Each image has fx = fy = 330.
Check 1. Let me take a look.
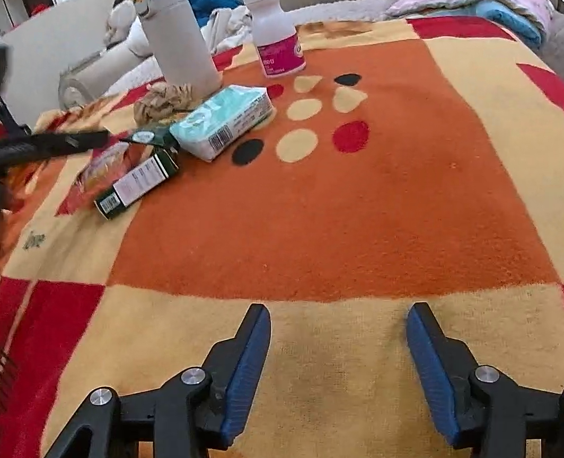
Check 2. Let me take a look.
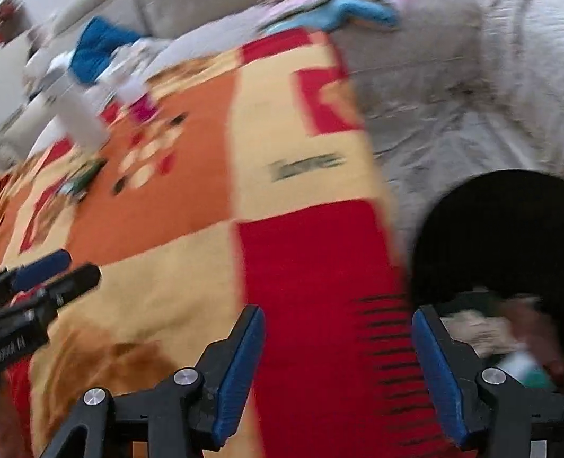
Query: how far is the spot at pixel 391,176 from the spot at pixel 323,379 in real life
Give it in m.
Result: About 0.822 m.
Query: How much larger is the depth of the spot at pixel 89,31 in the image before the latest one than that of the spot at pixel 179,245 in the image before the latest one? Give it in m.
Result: About 1.280 m.
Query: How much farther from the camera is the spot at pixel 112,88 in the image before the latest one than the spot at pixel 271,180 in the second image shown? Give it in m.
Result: 1.082 m.
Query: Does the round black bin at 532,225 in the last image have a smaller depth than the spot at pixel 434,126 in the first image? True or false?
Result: False.
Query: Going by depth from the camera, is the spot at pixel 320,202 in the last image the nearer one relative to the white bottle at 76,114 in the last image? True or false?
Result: True.
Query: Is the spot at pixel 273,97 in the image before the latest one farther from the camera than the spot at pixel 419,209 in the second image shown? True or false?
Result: False.
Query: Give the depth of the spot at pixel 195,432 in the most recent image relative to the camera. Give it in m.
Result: About 0.065 m.
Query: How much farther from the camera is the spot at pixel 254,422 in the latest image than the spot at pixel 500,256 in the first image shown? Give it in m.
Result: 0.041 m.
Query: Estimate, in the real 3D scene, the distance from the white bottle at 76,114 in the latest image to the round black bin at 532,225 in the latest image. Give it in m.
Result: About 0.629 m.
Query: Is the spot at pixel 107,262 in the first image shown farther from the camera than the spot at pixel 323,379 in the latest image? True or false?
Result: True.
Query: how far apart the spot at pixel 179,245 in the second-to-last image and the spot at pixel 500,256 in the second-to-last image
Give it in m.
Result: About 0.174 m.
